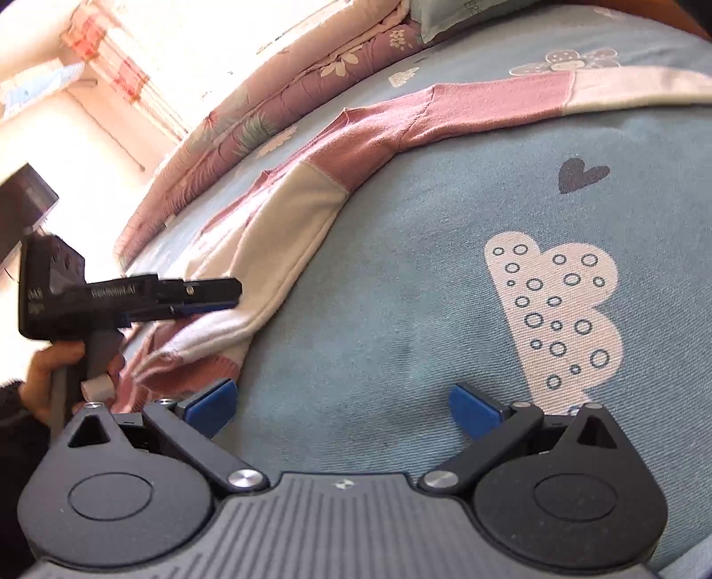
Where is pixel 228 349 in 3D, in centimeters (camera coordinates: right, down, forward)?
(-9.3, 3.4, 25.6)

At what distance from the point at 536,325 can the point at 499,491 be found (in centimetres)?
11.6

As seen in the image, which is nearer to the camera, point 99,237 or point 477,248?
point 477,248

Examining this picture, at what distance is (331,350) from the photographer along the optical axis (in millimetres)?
215

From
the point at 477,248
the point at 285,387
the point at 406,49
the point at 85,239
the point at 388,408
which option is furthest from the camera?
the point at 85,239

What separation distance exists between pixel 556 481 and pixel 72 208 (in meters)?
2.549

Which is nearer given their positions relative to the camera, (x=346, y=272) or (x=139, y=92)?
(x=346, y=272)

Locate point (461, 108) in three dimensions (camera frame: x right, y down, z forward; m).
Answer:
(0.126, -0.213, 0.295)

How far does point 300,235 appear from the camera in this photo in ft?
0.982

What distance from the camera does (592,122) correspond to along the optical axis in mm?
177

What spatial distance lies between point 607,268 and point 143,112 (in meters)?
3.106

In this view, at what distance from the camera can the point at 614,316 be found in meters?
0.115

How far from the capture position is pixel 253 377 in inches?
9.64

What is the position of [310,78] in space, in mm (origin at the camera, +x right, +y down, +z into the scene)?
(-98, -652, 783)

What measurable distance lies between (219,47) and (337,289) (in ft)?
9.152

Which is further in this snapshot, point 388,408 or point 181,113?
point 181,113

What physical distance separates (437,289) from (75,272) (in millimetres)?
291

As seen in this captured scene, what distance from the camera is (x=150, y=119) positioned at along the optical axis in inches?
83.34

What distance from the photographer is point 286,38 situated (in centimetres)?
180.4

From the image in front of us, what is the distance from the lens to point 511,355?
0.142 meters

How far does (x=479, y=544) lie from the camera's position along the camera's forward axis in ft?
0.123

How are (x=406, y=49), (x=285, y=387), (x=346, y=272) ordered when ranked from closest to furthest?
(x=285, y=387) → (x=346, y=272) → (x=406, y=49)

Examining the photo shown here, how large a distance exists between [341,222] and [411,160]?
9.4cm
